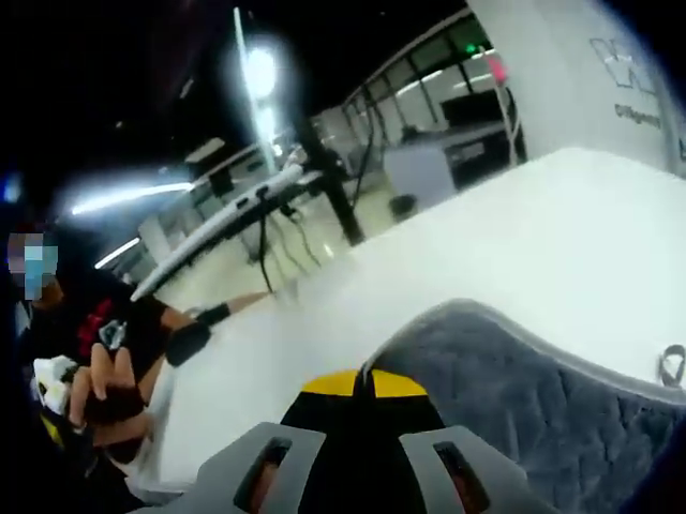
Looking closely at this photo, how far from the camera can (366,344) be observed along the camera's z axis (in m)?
0.164

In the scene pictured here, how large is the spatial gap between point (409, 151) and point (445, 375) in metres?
2.068

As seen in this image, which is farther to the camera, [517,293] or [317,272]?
[317,272]

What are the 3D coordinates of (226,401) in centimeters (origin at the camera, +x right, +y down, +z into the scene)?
(-11.7, 11.9, 15.2)

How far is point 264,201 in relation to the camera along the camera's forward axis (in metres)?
0.206

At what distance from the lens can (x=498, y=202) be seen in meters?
0.272

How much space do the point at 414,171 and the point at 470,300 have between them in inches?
80.65

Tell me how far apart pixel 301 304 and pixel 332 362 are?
10.0cm

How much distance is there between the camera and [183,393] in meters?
0.172

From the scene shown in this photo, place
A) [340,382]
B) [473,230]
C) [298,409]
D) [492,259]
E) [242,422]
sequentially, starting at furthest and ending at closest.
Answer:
[473,230]
[492,259]
[242,422]
[340,382]
[298,409]

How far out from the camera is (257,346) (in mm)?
207

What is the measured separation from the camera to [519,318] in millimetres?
123

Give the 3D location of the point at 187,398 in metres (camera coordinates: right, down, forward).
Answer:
(-0.186, 0.144, 0.164)

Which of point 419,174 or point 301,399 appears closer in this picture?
point 301,399

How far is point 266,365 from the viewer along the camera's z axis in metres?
0.179

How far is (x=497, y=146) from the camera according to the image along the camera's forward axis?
165.1cm

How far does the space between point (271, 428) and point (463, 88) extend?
3.846 meters
